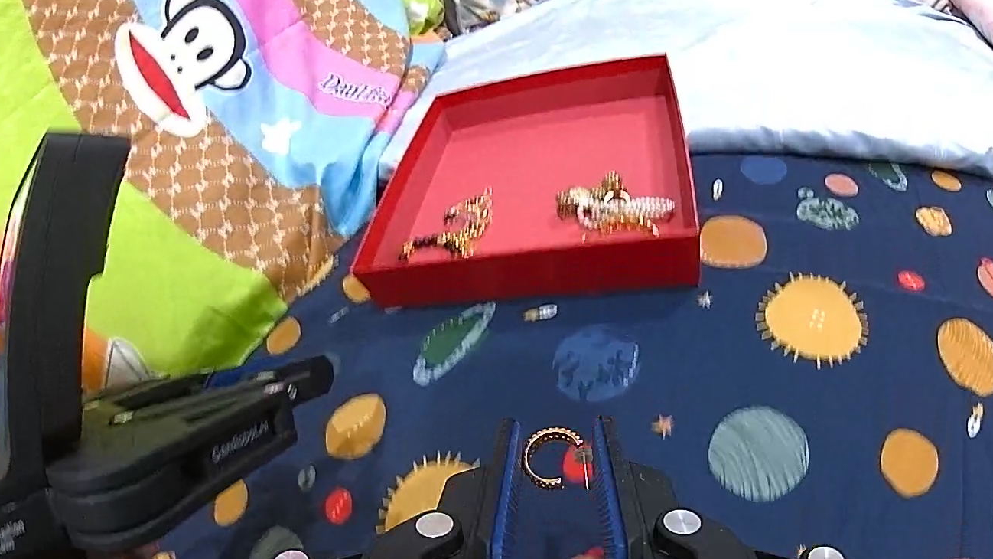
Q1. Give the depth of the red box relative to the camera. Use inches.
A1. Roughly 17.1 inches

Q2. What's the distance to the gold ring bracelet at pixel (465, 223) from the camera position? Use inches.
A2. Roughly 15.2 inches

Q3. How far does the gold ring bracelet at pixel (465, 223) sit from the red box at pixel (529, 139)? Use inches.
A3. Roughly 4.5 inches

